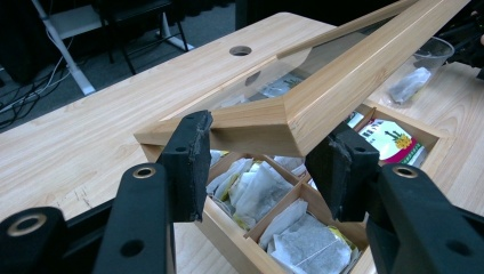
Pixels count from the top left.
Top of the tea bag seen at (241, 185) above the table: 2.7 inches
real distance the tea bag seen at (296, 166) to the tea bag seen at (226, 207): 3.1 inches
